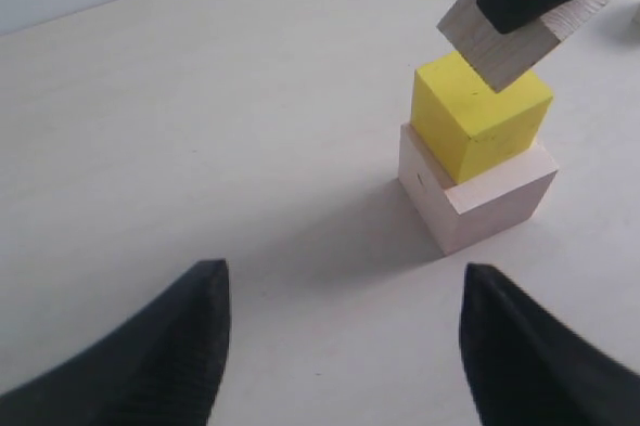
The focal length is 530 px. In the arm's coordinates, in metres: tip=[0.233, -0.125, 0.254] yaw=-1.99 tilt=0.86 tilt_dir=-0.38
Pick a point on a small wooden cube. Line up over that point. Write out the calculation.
Small wooden cube: pixel (463, 215)
Spot straight below the gripper: (368, 403)
Error right in the picture ≈ 0.066 m
Error up in the picture ≈ 0.107 m
Picture right, in the arm's axes = (cos(yaw), sin(yaw)) = (cos(-1.99), sin(-1.99)) = (-0.407, -0.913)
Picture up, in the arm's axes = (-sin(yaw), cos(yaw)) = (0.913, -0.407)
Move = error right × picture right + error up × picture up = 0.066 × (-0.407, -0.913) + 0.107 × (0.913, -0.407) = (0.071, -0.104) m
Goal = tip + move = (0.233, -0.125) + (0.071, -0.104) = (0.304, -0.229) m
Length of the move = √(0.071² + (-0.104)²) = 0.126 m
Lined up before the move (within 0.02 m)? 0.126 ≥ 0.02, so no
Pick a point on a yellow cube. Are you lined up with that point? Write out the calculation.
Yellow cube: pixel (471, 126)
Spot straight below the gripper: (368, 403)
Error right in the picture ≈ 0.064 m
Error up in the picture ≈ 0.136 m
Picture right, in the arm's axes = (cos(yaw), sin(yaw)) = (cos(-1.99), sin(-1.99)) = (-0.407, -0.913)
Picture up, in the arm's axes = (-sin(yaw), cos(yaw)) = (0.913, -0.407)
Move = error right × picture right + error up × picture up = 0.064 × (-0.407, -0.913) + 0.136 × (0.913, -0.407) = (0.098, -0.114) m
Goal = tip + move = (0.233, -0.125) + (0.098, -0.114) = (0.331, -0.239) m
Length of the move = √(0.098² + (-0.114)²) = 0.150 m
Lined up (within 0.02 m)? 0.150 ≥ 0.02, so no
